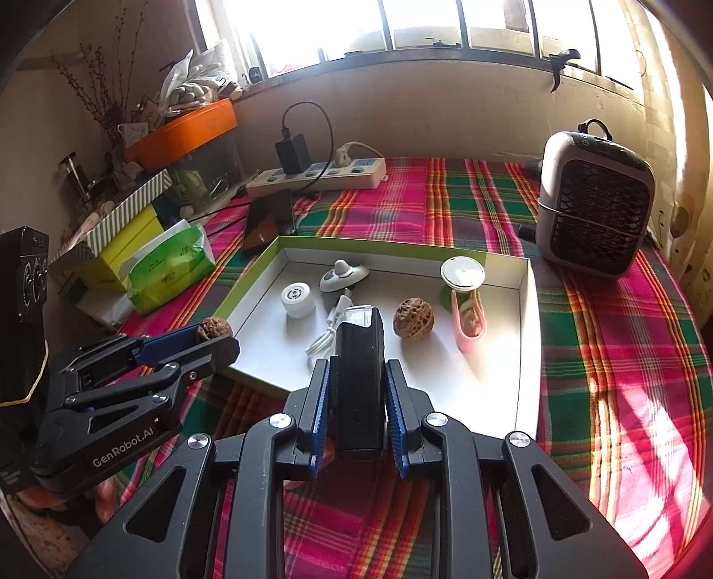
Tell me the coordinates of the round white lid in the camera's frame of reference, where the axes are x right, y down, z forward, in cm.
8.0, -1.9, 19.3
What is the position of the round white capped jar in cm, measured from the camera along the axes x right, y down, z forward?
-4.8, 0.1, 22.6
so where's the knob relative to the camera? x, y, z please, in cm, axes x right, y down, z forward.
-1.1, -2.4, 23.1
